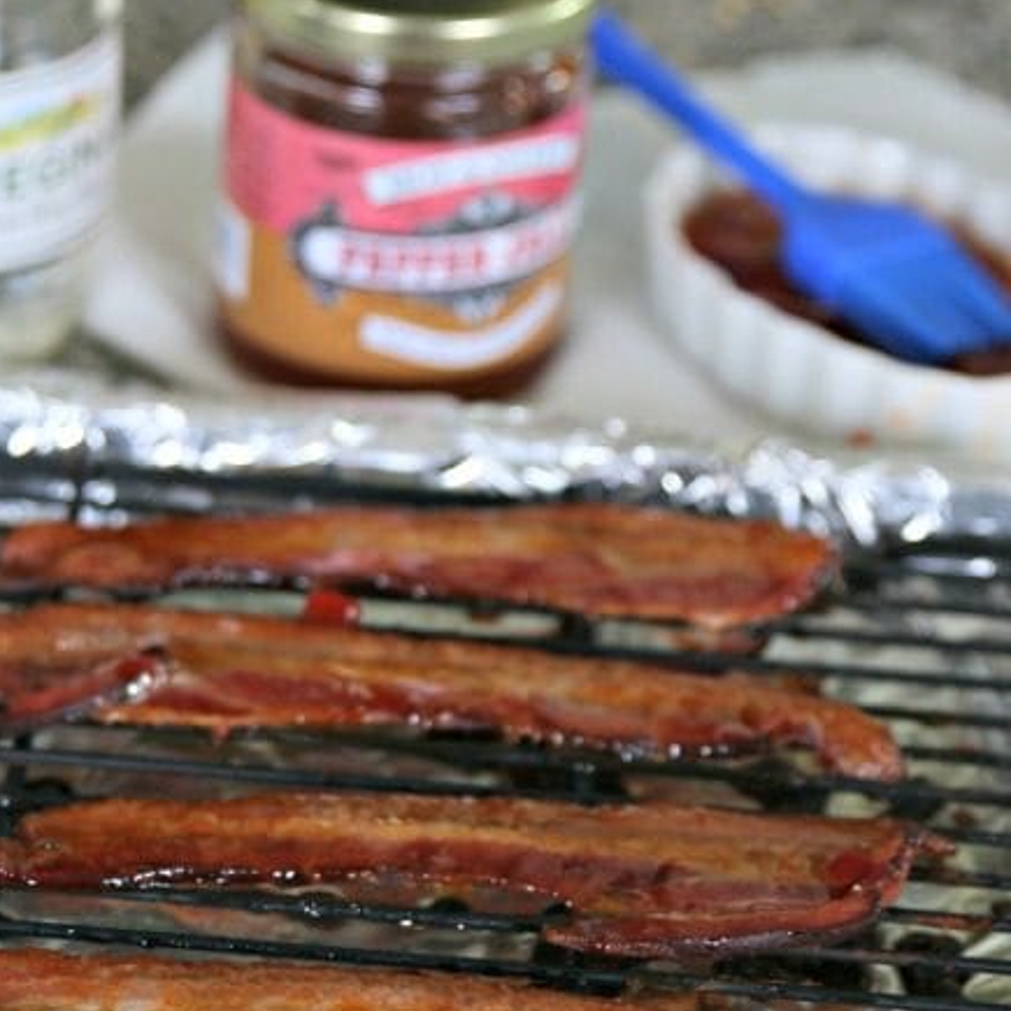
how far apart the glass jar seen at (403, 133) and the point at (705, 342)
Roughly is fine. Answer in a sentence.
The 3D distance between the glass jar seen at (403, 133) and the point at (705, 342) comes to 108 millimetres.
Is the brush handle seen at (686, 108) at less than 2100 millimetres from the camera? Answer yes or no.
yes
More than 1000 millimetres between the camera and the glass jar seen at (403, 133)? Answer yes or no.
no
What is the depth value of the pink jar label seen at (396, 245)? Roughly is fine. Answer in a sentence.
Seen from the camera, the pink jar label seen at (396, 245) lies at a depth of 841 millimetres.
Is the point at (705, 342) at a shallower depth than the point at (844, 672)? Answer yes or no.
no
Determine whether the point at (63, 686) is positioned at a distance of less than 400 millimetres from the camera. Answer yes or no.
no
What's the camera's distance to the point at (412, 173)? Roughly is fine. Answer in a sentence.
The distance between the camera and the point at (412, 173) comes out to 833 millimetres.
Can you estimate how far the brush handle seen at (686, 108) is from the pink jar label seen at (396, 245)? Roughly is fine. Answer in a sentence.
The pink jar label seen at (396, 245) and the brush handle seen at (686, 108) are 113 millimetres apart.
